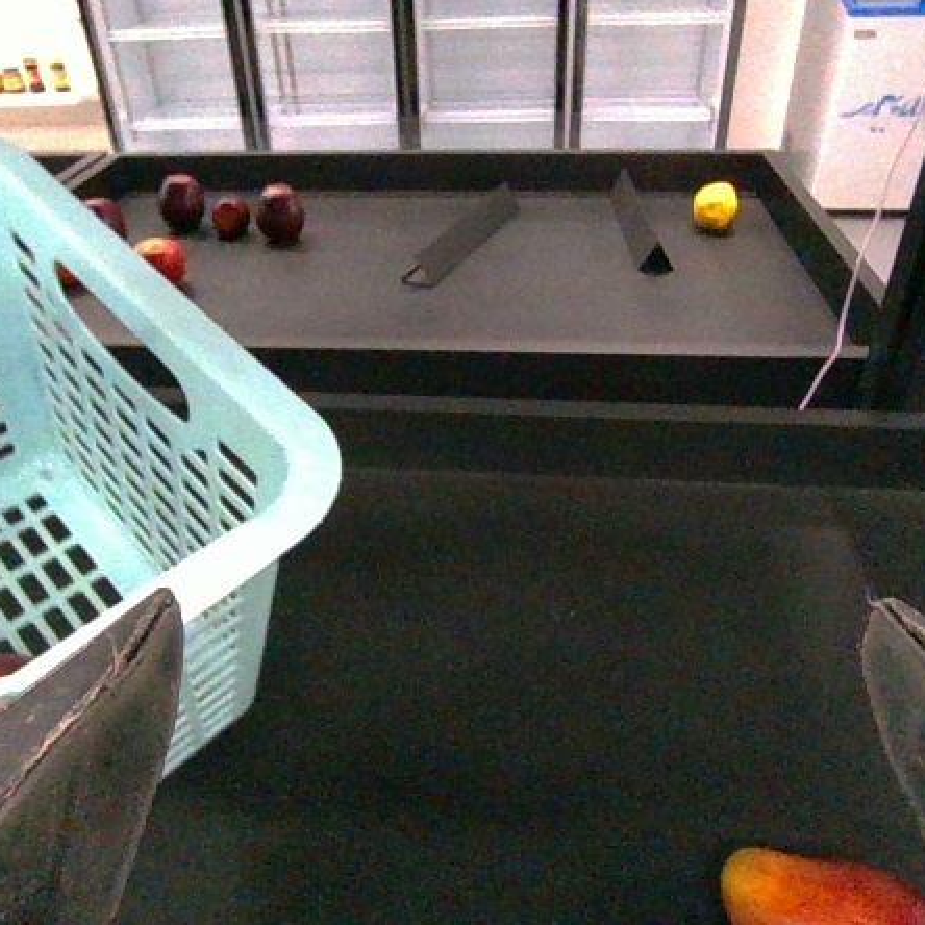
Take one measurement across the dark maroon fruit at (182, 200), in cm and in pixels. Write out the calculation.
Actual size ≈ 9.1 cm
Edges: (182, 173), (182, 232)
Size in the image = 232 - 173 = 59 px
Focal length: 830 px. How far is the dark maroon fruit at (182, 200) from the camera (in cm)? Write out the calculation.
Distance = focal length × actual size / size in the image = 830 × 9.1 / 59 = 128.0 cm
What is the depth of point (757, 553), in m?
0.69
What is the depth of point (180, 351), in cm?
31.2
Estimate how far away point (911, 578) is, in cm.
66.6
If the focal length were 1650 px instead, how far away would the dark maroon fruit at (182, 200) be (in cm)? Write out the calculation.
Distance = focal length × actual size / size in the image = 1650 × 9.1 / 59 = 254.5 cm
